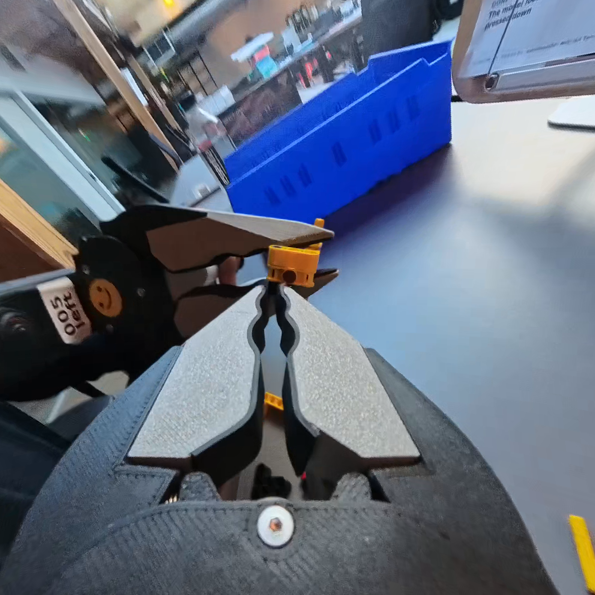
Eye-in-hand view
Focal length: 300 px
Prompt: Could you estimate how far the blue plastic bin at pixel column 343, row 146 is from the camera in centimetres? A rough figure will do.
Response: 37cm.

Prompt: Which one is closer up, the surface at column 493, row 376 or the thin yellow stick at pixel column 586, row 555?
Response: The thin yellow stick at pixel column 586, row 555.

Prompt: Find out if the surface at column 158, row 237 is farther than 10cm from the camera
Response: Yes.

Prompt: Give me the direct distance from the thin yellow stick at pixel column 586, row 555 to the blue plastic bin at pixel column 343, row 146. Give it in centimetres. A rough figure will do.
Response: 38cm.

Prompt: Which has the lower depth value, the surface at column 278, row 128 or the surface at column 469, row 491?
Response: The surface at column 469, row 491.

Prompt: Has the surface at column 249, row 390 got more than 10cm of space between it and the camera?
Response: No.

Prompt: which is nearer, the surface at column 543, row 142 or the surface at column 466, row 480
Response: The surface at column 466, row 480.

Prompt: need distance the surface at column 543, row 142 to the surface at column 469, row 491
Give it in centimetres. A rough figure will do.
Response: 38cm.

